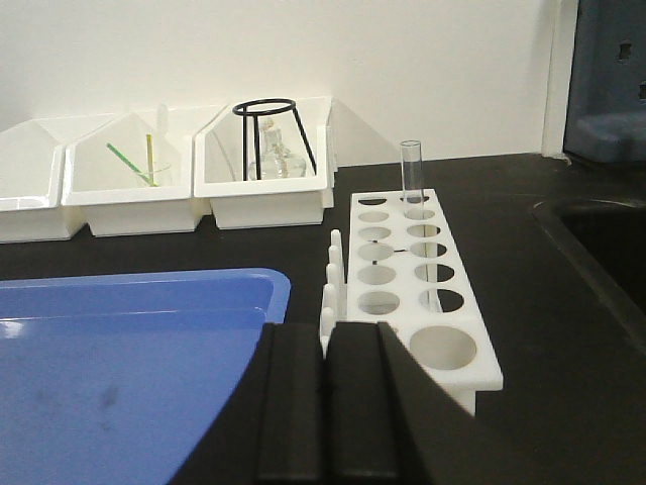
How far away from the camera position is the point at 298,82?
0.737 metres

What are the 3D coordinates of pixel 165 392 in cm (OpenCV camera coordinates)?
(-11.3, 11.9, 36.0)

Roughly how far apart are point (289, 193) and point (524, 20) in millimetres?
417

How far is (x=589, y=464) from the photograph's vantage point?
0.278 m

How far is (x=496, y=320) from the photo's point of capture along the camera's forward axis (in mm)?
401

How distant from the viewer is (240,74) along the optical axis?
2.414 feet

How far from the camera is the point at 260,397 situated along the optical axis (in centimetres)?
8.4

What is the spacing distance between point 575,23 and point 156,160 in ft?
2.063

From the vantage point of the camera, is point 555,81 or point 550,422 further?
point 555,81

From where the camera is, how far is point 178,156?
2.548 ft

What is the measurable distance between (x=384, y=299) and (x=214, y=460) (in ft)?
0.695

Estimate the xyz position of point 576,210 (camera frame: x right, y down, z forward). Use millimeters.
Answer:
(294, -19, 576)

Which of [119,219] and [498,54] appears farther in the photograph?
[498,54]

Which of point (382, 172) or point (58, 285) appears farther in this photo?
point (382, 172)

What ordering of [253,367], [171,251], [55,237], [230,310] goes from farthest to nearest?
1. [55,237]
2. [171,251]
3. [230,310]
4. [253,367]

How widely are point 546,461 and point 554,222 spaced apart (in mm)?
325

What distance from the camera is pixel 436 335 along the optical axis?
24.4cm

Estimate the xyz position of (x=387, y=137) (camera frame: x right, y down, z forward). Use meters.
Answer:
(0.101, -0.137, 0.766)

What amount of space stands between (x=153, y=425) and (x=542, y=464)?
0.790 ft

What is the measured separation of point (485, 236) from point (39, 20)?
0.680 metres

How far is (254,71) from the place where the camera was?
733mm

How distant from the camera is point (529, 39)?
0.696 metres

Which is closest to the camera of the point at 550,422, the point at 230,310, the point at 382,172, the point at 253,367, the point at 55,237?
the point at 253,367
